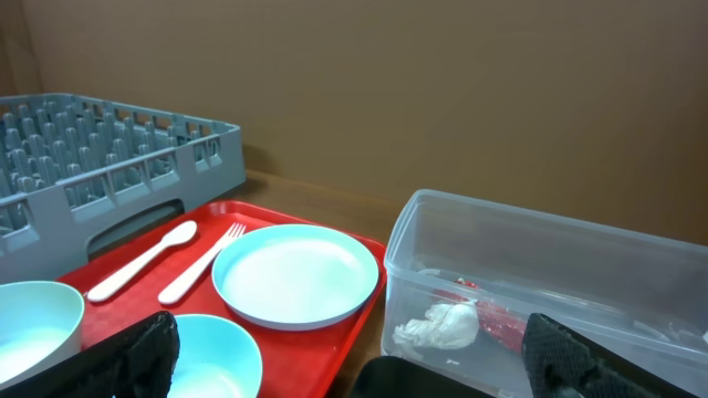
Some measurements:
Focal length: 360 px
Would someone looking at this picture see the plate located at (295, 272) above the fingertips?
Yes.
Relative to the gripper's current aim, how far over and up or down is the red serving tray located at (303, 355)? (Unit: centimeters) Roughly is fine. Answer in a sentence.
Shift it 4 centimeters left and 19 centimeters down.
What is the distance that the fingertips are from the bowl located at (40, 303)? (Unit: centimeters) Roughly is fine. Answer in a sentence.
The fingertips are 34 centimeters from the bowl located at (40, 303).
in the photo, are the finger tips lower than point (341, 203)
Yes.
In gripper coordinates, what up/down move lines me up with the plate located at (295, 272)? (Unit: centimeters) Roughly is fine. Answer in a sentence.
For the arm to point straight at the plate located at (295, 272), its up/down shift in the gripper frame is 18 centimeters down.
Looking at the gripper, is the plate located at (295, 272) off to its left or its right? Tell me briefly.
Going by the photo, left.
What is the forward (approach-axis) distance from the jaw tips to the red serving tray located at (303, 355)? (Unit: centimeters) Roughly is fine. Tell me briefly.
Roughly 16 centimeters ahead of the tips.
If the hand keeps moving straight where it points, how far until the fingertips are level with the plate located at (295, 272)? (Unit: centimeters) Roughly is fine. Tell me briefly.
27 centimeters from the fingertips.
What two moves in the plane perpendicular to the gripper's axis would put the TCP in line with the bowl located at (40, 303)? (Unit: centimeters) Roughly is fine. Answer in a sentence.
The sideways and vertical offset from the gripper's axis to the bowl located at (40, 303) is 27 centimeters left and 14 centimeters down.
